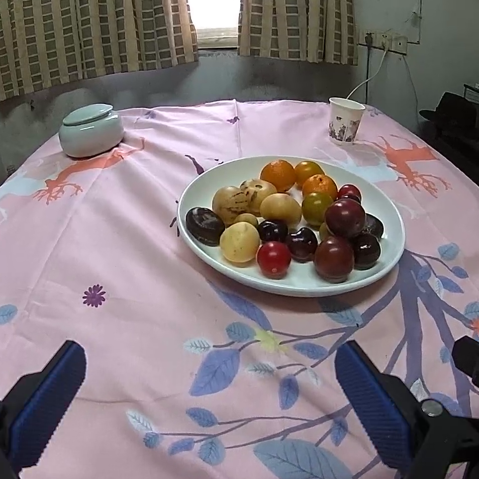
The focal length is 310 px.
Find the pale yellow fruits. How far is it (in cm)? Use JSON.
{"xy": [240, 242], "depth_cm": 28.5}
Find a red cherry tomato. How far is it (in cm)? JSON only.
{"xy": [273, 260], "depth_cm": 27.4}
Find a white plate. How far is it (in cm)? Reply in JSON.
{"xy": [395, 217], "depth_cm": 30.9}
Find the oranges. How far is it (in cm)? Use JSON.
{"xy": [278, 174], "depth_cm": 36.7}
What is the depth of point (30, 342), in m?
0.246
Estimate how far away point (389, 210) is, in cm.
32.1
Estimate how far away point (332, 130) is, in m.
0.531
